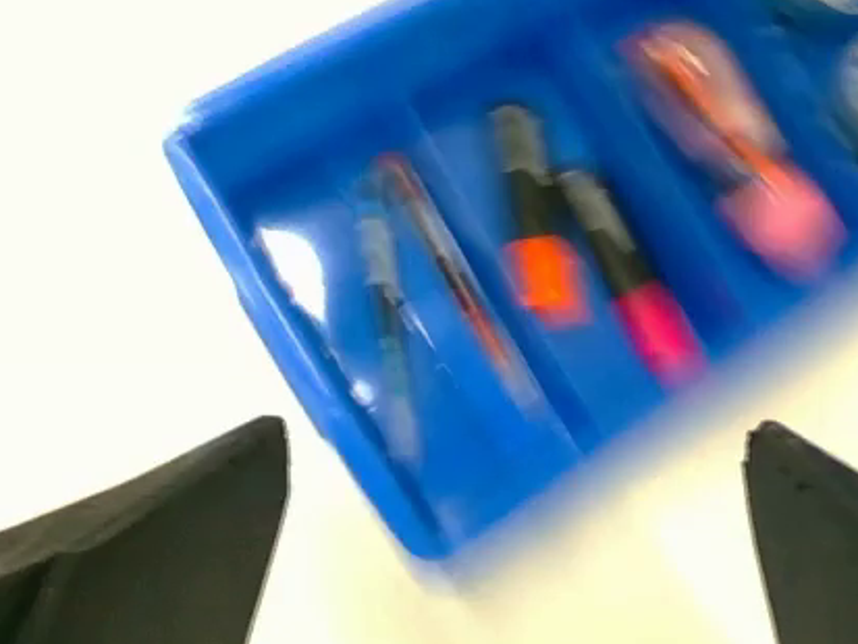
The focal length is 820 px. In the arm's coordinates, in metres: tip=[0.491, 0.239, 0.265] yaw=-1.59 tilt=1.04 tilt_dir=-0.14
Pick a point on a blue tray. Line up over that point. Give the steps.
Blue tray: pixel (206, 152)
Where the gripper would land: (430, 451)
Offset right in the image ≈ -0.097 m
Offset up in the image ≈ 0.118 m
Image right, in the arm's axes = (cos(yaw), sin(yaw)) = (cos(-1.59), sin(-1.59)) = (-0.019, -1.000)
Image up, in the arm's axes = (-sin(yaw), cos(yaw)) = (1.000, -0.019)
Move = offset right * image right + offset up * image up = -0.097 * (-0.019, -1.000) + 0.118 * (1.000, -0.019) = (0.120, 0.095) m
Target = tip + move = (0.491, 0.239) + (0.120, 0.095) = (0.611, 0.334) m
Distance to move = sqrt(0.120^2 + 0.095^2) = 0.153 m
Lined up already (within 0.02 m)? 0.153 >= 0.02, so no
